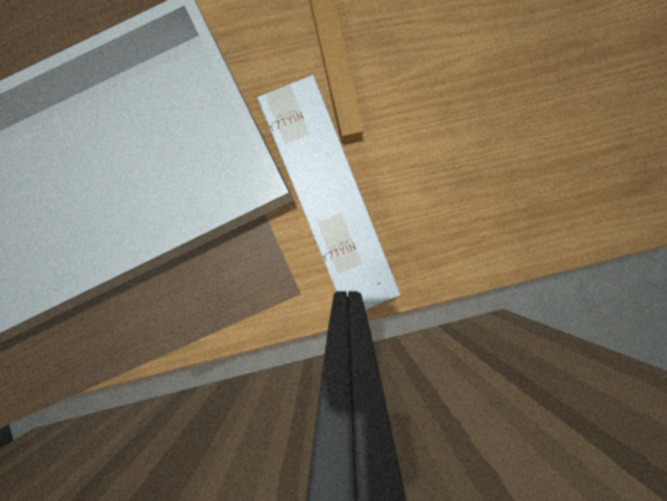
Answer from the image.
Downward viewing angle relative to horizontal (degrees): 88°
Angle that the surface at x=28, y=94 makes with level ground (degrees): 90°
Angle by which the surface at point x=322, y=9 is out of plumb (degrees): 90°
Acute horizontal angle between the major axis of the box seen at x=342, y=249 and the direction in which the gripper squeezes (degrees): 67°
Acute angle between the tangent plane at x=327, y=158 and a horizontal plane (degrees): 0°
